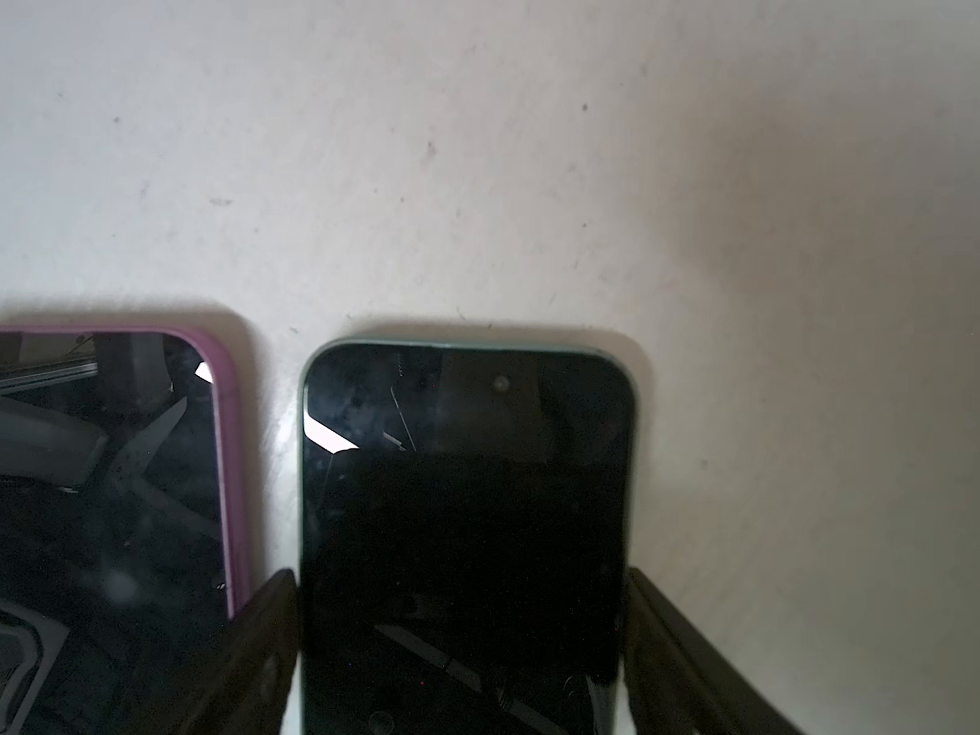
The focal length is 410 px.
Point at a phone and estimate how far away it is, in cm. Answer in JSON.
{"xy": [466, 448], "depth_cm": 8.9}
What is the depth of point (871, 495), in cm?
9.6
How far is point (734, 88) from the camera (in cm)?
9.1
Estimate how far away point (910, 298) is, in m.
0.09
